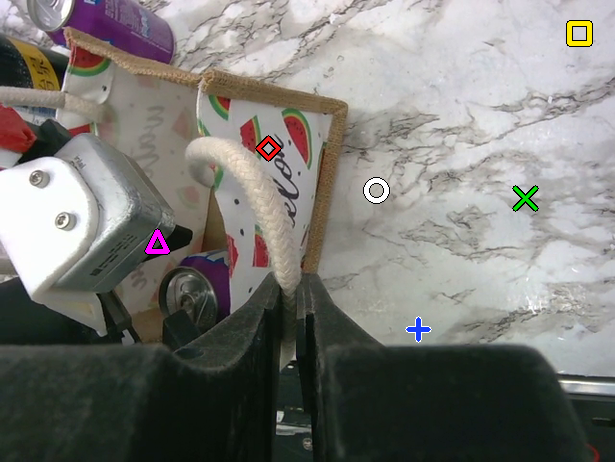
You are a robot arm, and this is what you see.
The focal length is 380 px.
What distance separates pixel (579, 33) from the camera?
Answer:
26.8 cm.
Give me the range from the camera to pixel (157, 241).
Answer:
13.6 cm.
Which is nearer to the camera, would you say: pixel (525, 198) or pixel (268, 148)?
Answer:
Pixel (268, 148).
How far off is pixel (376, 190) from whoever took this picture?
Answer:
32.8 cm.
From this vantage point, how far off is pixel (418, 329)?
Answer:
32.1 cm.
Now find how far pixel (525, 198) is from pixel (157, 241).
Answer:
26.8 cm.
